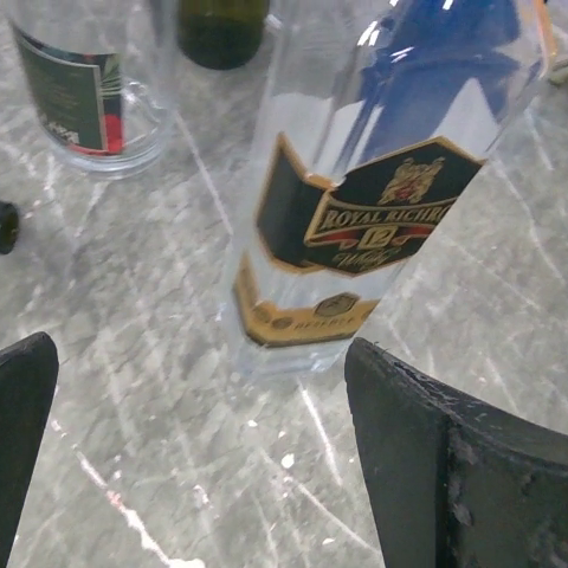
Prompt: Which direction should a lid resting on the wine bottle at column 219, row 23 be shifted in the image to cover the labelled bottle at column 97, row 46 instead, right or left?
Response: Left.

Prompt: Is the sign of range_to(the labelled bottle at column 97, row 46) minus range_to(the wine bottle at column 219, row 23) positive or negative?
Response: Negative.

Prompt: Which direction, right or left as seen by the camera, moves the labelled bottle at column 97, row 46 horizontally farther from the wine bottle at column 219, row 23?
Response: Left.

